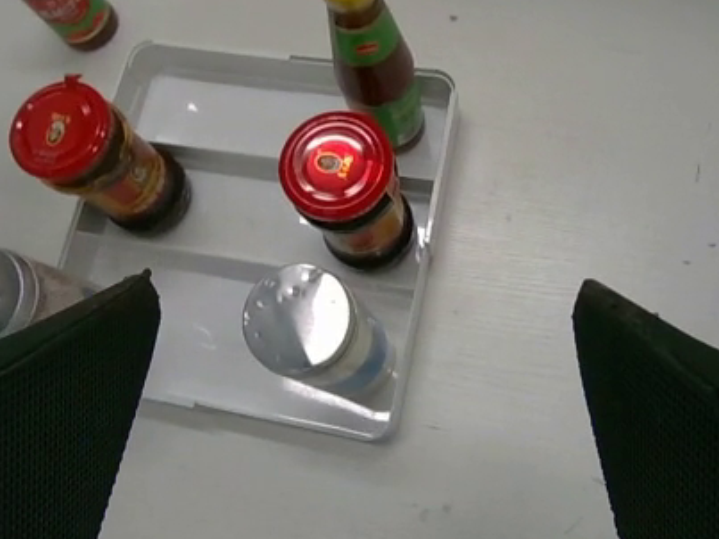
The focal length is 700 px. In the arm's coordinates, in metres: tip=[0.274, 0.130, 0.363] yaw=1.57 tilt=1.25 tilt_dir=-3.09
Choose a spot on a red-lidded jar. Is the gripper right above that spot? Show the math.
Red-lidded jar: pixel (339, 161)
Where the gripper would land: (466, 422)
Error right in the picture ≈ -0.059 m
Error up in the picture ≈ 0.131 m
Picture right, in the arm's axes = (cos(yaw), sin(yaw)) = (cos(1.57), sin(1.57)) = (0.001, 1.000)
Picture up, in the arm's axes = (-sin(yaw), cos(yaw)) = (-1.000, 0.001)
Move = error right × picture right + error up × picture up = -0.059 × (0.001, 1.000) + 0.131 × (-1.000, 0.001) = (-0.131, -0.059) m
New position = tip + move = (0.274, 0.130) + (-0.131, -0.059) = (0.143, 0.071) m
Distance to move = √((-0.131)² + (-0.059)²) = 0.144 m
Lined up (within 0.02 m)? 0.144 ≥ 0.02, so no
